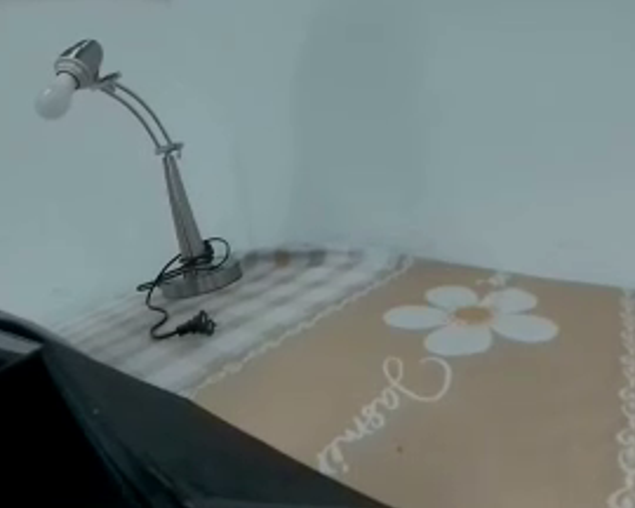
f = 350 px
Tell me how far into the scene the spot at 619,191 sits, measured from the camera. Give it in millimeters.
351 millimeters
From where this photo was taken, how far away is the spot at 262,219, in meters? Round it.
0.79 meters
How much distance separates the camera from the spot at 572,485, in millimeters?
121 millimeters
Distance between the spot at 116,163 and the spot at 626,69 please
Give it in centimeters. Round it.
89 centimeters
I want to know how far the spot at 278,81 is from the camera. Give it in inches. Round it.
26 inches
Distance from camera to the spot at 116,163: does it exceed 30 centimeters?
Yes
